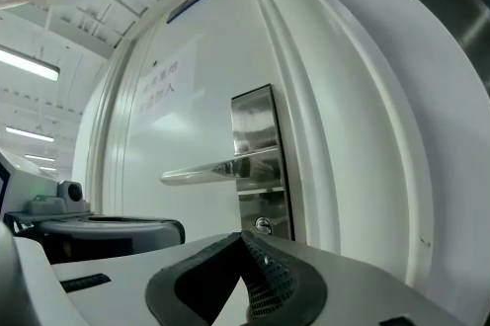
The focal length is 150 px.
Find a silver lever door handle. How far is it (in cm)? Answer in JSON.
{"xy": [257, 170], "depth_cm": 19.2}
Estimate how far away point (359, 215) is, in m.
0.10
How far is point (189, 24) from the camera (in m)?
0.39
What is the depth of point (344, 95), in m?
0.12
